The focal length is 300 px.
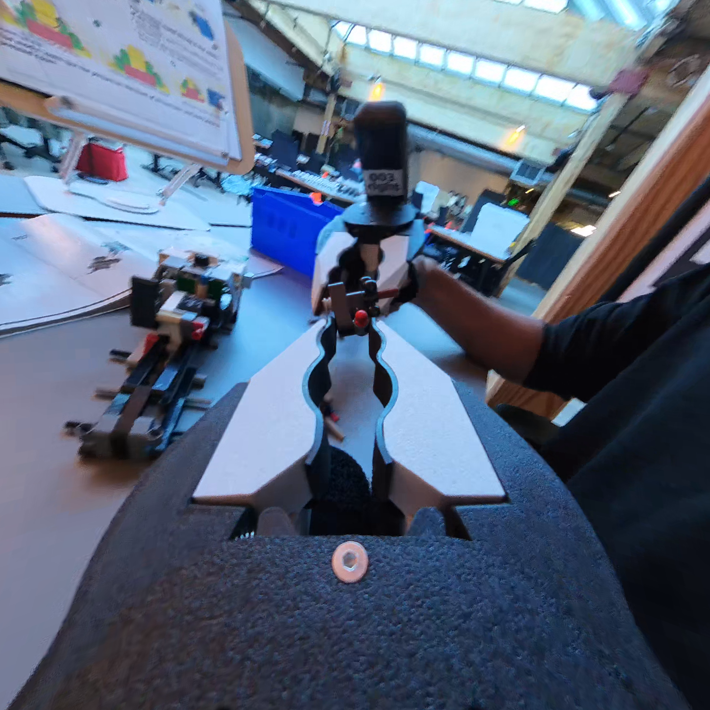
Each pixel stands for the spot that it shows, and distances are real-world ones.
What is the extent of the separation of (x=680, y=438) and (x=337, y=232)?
0.310m

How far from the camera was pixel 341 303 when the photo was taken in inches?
5.78

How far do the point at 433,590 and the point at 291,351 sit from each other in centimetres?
8.3

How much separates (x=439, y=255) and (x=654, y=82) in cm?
353.3

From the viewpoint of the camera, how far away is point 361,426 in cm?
26.5

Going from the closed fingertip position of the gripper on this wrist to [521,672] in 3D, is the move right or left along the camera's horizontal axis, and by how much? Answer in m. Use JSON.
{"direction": "right", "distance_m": 0.022}

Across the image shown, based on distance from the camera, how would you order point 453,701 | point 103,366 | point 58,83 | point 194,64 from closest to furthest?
point 453,701
point 103,366
point 58,83
point 194,64

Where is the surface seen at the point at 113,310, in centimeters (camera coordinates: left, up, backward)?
(22.4, 4.1, -27.6)

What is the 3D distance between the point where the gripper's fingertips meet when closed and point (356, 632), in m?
0.123

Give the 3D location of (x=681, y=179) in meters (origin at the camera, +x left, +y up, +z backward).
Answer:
(-0.626, 0.336, -0.571)

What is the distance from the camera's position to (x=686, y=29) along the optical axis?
10.471 feet

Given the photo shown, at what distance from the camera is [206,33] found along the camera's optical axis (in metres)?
0.461

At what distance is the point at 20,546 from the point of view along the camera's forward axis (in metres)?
0.128

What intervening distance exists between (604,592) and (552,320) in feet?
2.735

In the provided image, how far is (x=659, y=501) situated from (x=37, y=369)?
1.391ft

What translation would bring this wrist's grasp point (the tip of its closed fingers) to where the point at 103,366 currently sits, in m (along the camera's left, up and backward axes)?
(0.188, -0.023, -0.070)

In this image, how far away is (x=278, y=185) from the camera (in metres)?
3.301

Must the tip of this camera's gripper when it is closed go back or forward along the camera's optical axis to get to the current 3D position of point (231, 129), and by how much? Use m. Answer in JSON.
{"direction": "forward", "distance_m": 0.350}

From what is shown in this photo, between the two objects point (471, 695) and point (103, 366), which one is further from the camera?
point (103, 366)

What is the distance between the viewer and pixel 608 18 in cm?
375.4

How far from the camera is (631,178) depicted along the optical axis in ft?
2.257

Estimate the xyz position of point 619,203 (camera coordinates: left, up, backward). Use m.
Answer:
(-0.596, 0.340, -0.670)

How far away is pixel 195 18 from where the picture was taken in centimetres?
44.9

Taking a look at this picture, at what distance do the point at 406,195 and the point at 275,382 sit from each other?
0.916 ft

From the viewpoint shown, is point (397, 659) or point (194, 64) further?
point (194, 64)

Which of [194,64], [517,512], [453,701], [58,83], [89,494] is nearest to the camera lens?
[453,701]
